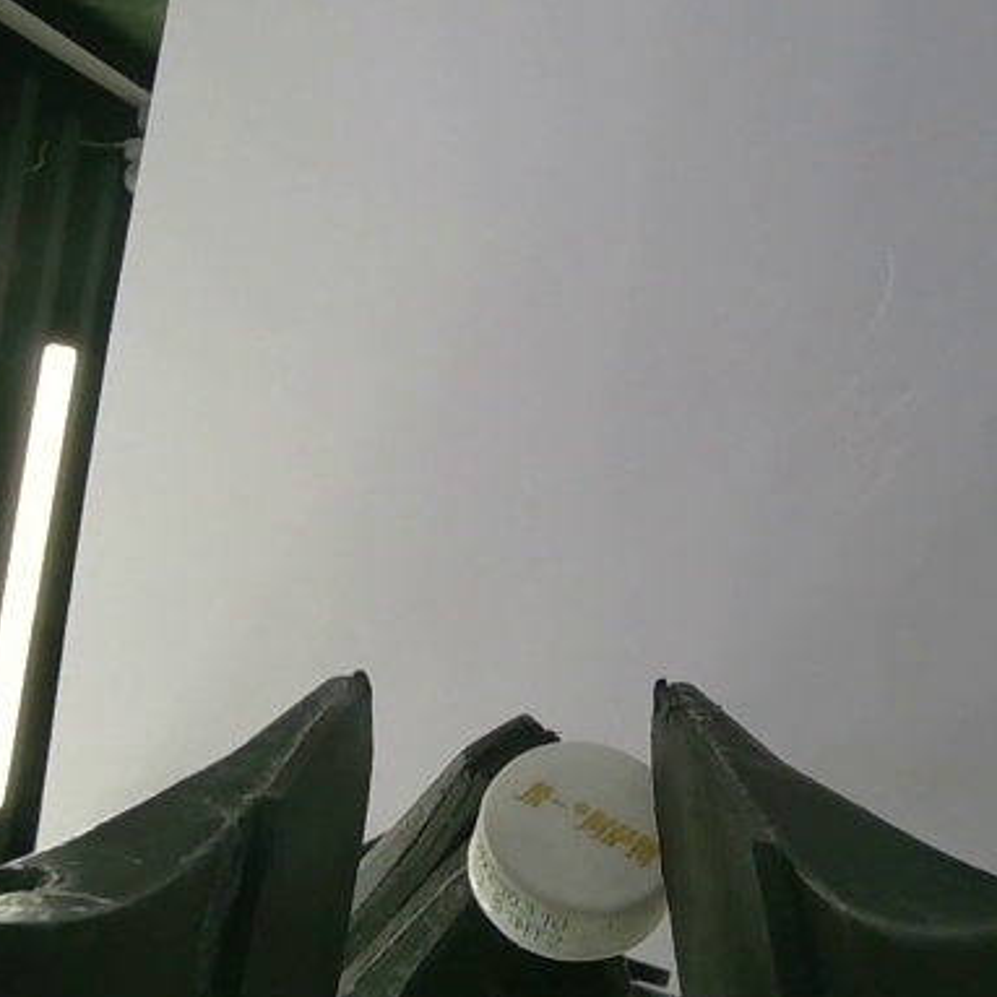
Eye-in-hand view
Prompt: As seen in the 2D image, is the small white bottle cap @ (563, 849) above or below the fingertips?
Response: below

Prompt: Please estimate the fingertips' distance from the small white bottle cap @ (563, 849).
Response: approximately 2.3 centimeters

